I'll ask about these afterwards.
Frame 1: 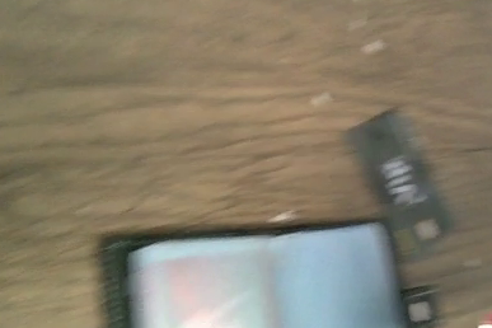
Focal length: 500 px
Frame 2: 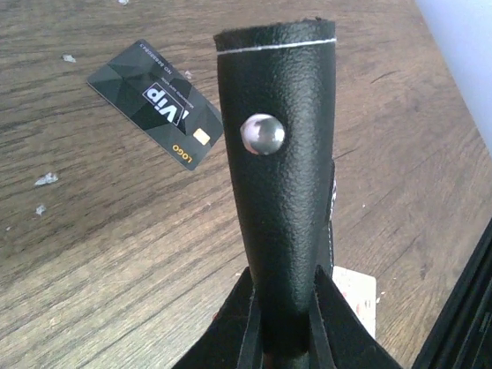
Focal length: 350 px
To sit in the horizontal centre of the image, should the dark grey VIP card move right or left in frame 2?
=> right
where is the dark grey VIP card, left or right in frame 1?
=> right
